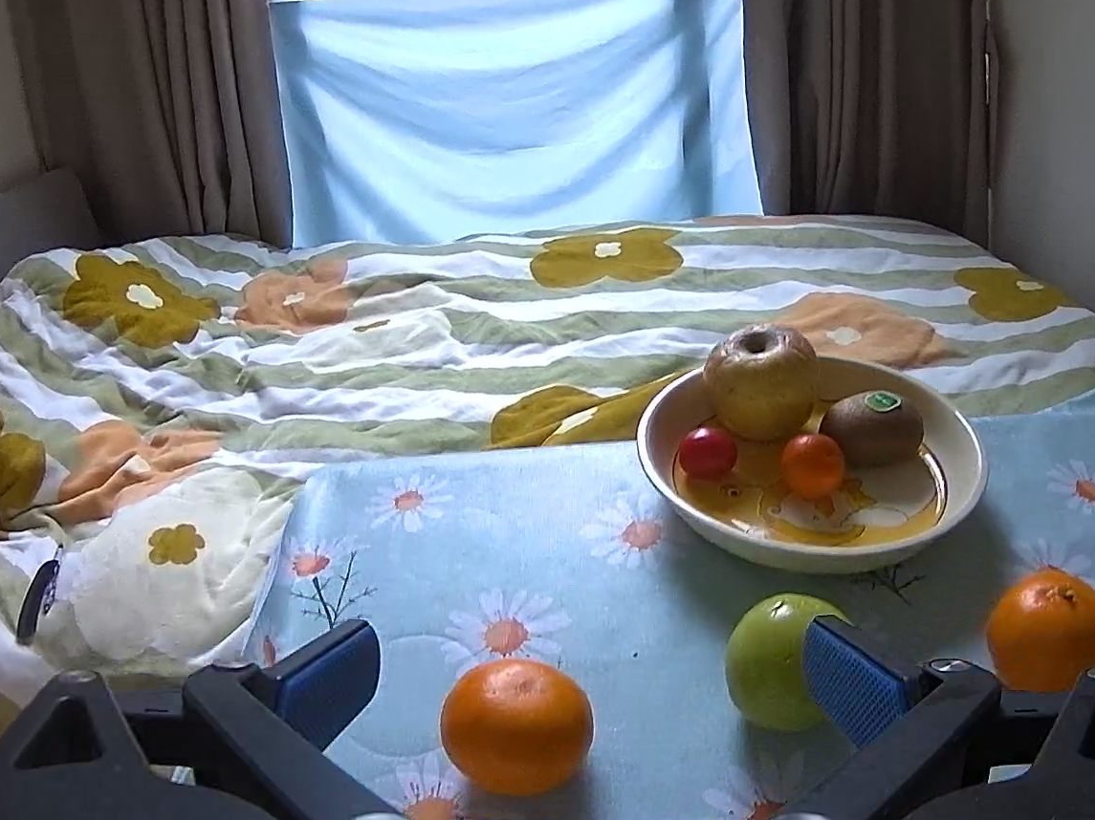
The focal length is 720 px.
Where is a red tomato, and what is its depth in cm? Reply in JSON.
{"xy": [708, 451], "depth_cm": 39.2}
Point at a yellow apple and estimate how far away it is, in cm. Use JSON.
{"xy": [760, 382], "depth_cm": 39.1}
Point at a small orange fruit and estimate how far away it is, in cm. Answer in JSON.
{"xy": [813, 465], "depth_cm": 36.4}
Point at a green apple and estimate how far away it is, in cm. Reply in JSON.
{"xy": [770, 664], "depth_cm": 25.4}
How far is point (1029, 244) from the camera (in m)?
1.252
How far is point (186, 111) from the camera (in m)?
1.255
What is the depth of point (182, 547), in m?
0.668
